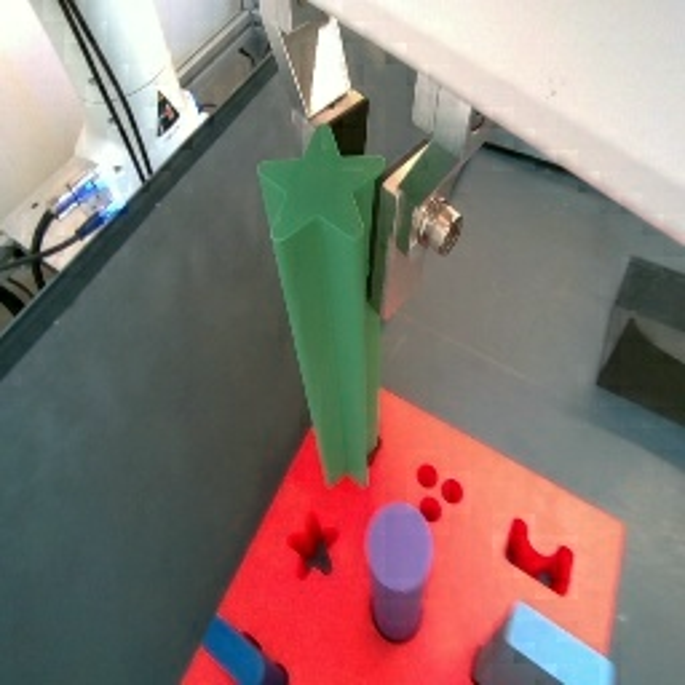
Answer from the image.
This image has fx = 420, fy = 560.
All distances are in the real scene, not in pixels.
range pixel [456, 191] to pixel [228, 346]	34.6 cm
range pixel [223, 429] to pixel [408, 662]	18.8 cm
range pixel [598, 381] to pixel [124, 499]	41.5 cm
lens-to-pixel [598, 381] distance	39.3 cm
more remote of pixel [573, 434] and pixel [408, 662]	Pixel [573, 434]
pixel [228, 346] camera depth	35.3 cm
